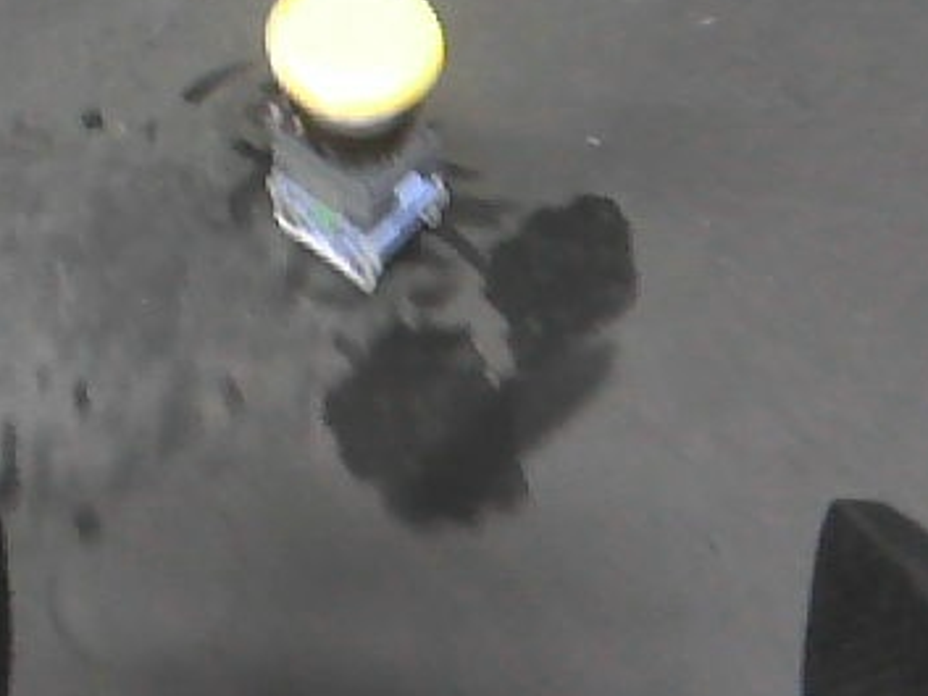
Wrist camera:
How far forward of the tool tip is the yellow-capped push-button switch @ <353, 40>, along the tool axis (centimeters)?
Answer: Looking down the gripper's axis, the fingertips are behind the yellow-capped push-button switch @ <353, 40> by 18.6 centimetres.
right shift needed to reach the yellow-capped push-button switch @ <353, 40>? Yes or no?
Answer: no
up or down, end-effector frame, gripper line to the yellow-capped push-button switch @ <353, 40>, how far
Give it in centimeters.
Answer: Relative to where the jaws point in the wrist view, the yellow-capped push-button switch @ <353, 40> is 1.7 centimetres up.
